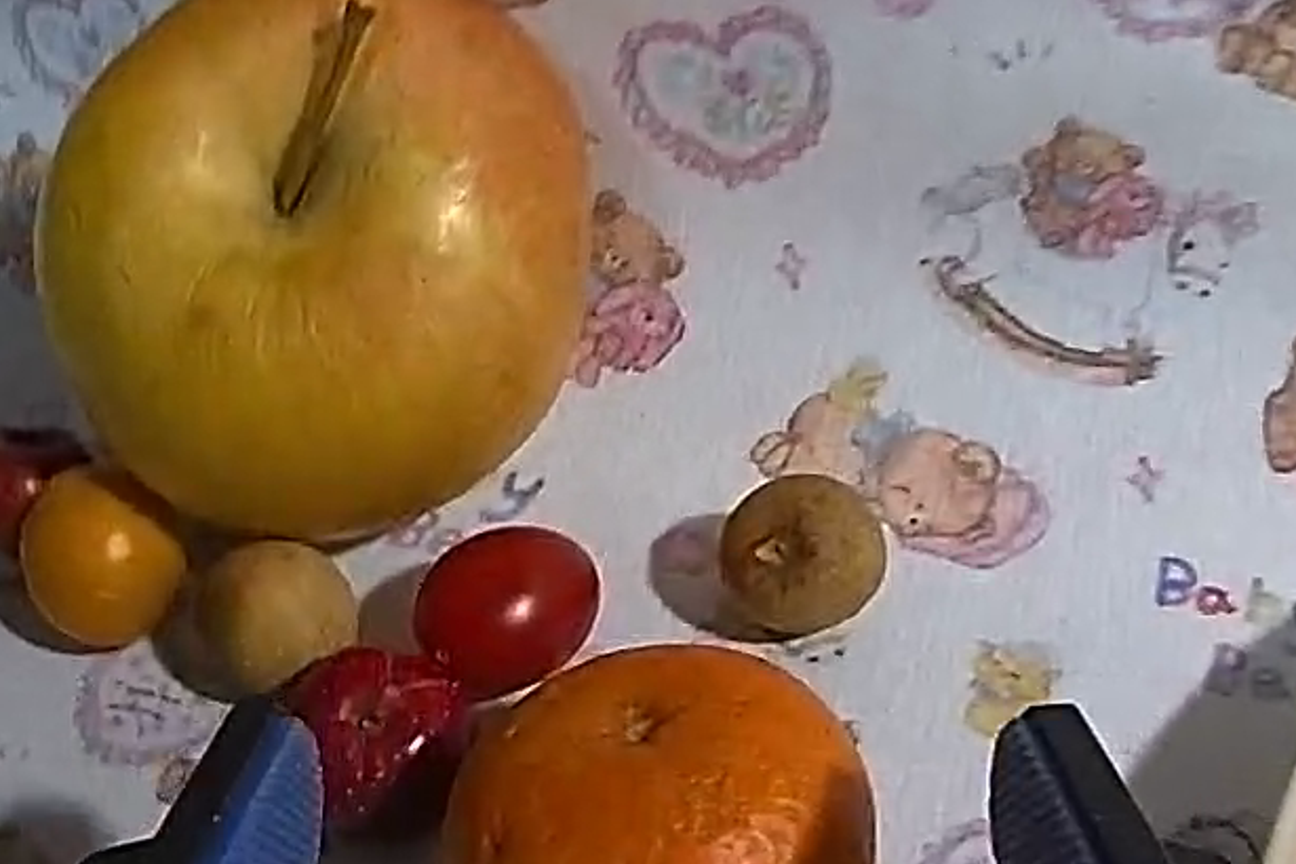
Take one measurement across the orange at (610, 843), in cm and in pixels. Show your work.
Actual size ≈ 4.7 cm
Edges: (443, 854), (874, 827)
Apparent size = √((874 - 443)² + (854 - 827)²) = 432 px
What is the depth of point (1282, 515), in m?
0.196
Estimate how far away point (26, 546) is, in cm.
18.5
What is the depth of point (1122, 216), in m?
0.197
